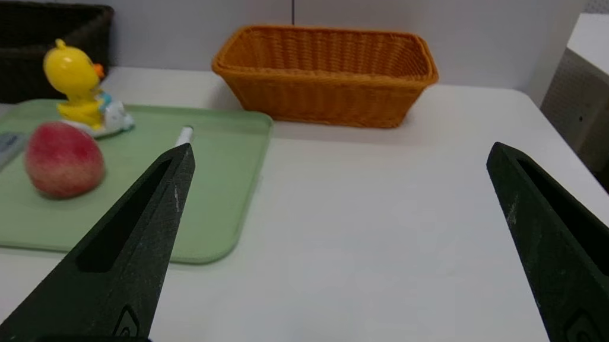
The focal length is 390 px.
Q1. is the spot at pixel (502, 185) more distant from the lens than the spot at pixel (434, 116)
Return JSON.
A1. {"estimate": false}

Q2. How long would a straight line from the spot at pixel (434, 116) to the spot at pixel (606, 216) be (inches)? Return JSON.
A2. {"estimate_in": 9.7}

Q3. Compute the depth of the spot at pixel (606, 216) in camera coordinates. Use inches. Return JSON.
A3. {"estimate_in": 16.0}

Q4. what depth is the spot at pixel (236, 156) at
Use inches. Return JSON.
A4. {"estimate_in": 18.8}

